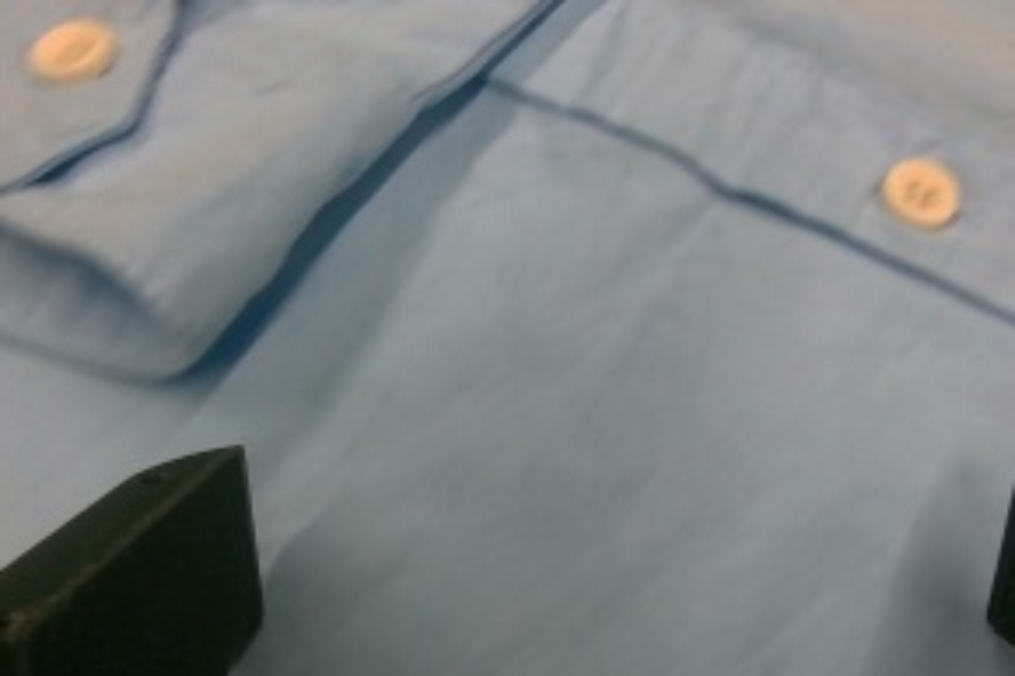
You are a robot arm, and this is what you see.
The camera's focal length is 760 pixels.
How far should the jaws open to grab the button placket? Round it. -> About 0.02m
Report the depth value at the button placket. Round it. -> About 0.22m
